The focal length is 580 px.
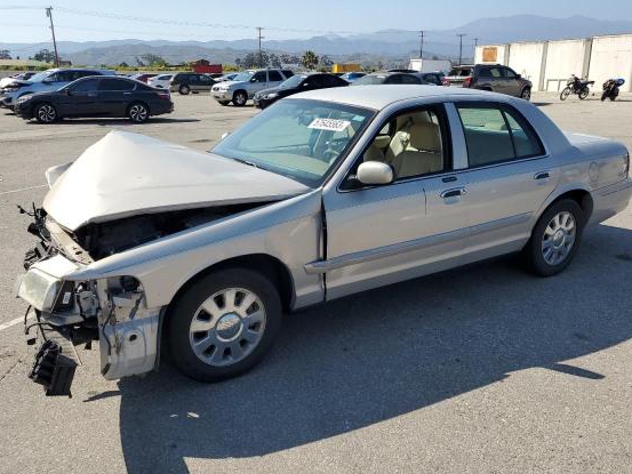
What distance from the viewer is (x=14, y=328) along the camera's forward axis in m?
4.17

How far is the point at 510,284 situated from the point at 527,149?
1.18 meters

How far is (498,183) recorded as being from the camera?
15.0ft

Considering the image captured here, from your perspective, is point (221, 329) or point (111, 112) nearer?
point (221, 329)

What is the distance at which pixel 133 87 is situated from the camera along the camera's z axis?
1913 centimetres

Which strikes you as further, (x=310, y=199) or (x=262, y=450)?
(x=310, y=199)

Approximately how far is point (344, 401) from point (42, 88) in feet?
67.8

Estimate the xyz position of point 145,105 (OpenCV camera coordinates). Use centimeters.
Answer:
(-575, -443, 1938)

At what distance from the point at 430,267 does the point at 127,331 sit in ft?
7.62

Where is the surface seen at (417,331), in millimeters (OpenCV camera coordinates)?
(742, 693, 4203)

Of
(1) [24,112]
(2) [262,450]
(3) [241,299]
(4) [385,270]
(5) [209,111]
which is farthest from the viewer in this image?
(5) [209,111]

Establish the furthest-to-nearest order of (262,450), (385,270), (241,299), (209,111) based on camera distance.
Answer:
(209,111) > (385,270) > (241,299) > (262,450)

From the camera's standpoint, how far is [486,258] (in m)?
4.75

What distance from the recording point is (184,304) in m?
3.20

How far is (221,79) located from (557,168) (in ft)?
111

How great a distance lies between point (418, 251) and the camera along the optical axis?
13.8 ft

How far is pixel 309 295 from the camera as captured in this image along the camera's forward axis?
3774mm

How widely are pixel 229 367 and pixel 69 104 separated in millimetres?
17260

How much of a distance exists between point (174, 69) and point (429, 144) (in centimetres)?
7152

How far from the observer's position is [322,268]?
373cm

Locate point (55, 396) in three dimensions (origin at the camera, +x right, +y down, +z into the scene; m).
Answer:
(-1.49, 0.92, 3.25)

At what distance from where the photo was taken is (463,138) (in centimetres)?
443

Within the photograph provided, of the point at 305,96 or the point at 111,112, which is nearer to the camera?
the point at 305,96
